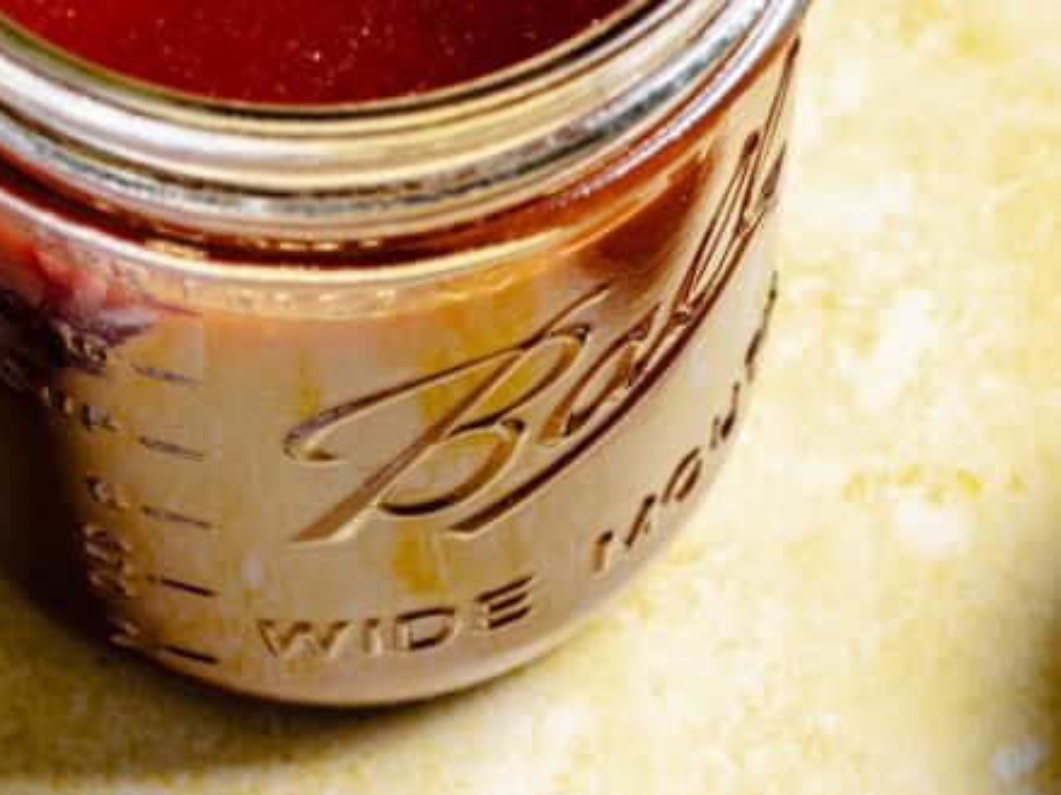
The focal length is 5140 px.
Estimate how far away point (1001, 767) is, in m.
0.475
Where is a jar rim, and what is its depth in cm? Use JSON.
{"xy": [361, 134], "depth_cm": 39.1}
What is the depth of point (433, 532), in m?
0.443
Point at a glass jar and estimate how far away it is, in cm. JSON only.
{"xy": [315, 262], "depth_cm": 40.4}
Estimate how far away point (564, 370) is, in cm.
43.0
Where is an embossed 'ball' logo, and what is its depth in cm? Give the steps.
Location: (532, 385)
Edge pixels: (296, 542), (779, 182)
Span in the image = √((779 - 296)² + (542 - 182)²) = 602 px
Actual span ≈ 5.1 cm
Distance from the camera = focal length · actual span / span in the image = 5140 · 5.1 / 602 = 43.5 cm
